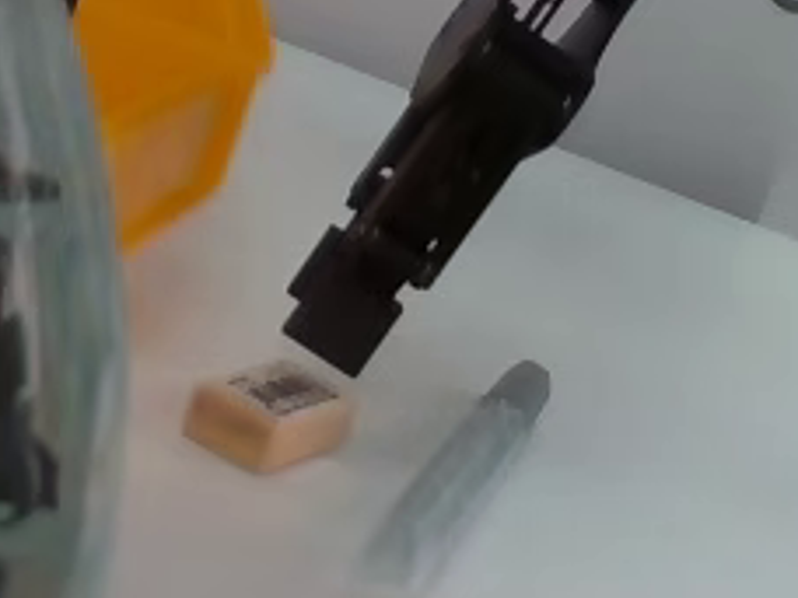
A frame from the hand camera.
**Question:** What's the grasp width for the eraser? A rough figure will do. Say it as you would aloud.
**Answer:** three centimetres

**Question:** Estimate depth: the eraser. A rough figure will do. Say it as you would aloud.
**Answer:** forty-four centimetres

